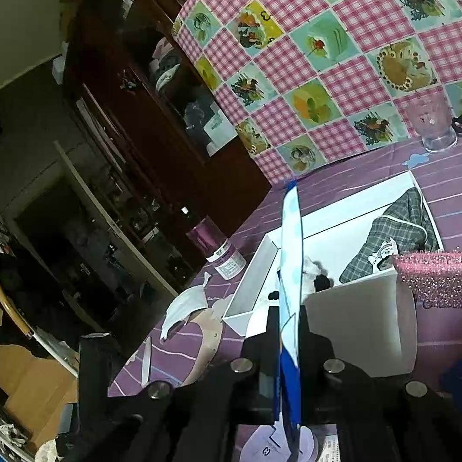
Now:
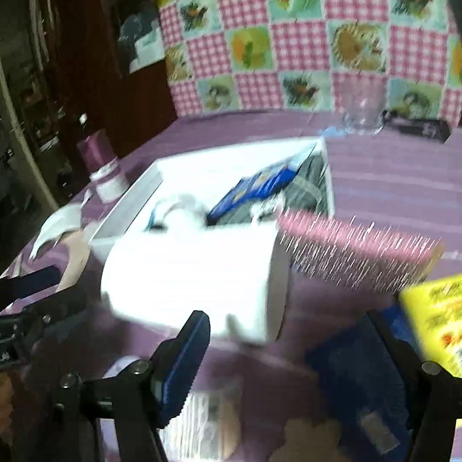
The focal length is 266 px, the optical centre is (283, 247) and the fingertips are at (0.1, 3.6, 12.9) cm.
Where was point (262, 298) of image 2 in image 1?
[396, 337]
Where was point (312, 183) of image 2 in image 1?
[416, 219]
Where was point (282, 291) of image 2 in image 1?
[413, 327]
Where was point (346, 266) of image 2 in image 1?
out of view
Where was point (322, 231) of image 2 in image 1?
[436, 264]
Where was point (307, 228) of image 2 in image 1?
[422, 265]
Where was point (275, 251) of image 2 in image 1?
[399, 292]
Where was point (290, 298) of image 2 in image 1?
[420, 330]
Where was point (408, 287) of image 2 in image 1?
out of view
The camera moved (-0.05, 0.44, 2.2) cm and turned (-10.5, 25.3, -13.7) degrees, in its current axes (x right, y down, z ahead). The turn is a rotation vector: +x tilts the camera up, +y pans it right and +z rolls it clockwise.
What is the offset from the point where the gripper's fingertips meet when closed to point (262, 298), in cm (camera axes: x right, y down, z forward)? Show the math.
In image 1: (396, 337)
Lens distortion: too large to triangulate
Depth by eye ~ 14.7 cm
Right of the camera = (x - centre x) * depth / focal length = (262 - 283) * 14.7 / 266 = -1.2 cm
Down from the camera = (y - centre y) * depth / focal length = (298 - 247) * 14.7 / 266 = 2.8 cm
From the fingertips = (right, down, depth) - fingertips = (-1.2, 2.8, 14.7) - (0.1, 3.6, 12.9) = (-1.3, -0.8, 1.8) cm
Between the fingers? no
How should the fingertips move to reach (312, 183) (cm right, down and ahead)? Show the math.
In image 1: (416, 219)
Lens distortion: too large to triangulate
Depth by eye ~ 23.3 cm
Right of the camera = (x - centre x) * depth / focal length = (312 - 283) * 23.3 / 266 = 2.5 cm
Down from the camera = (y - centre y) * depth / focal length = (183 - 247) * 23.3 / 266 = -5.6 cm
From the fingertips = (right, down, depth) - fingertips = (2.5, -5.6, 23.3) - (0.1, 3.6, 12.9) = (2.4, -9.2, 10.4) cm
Between the fingers? no
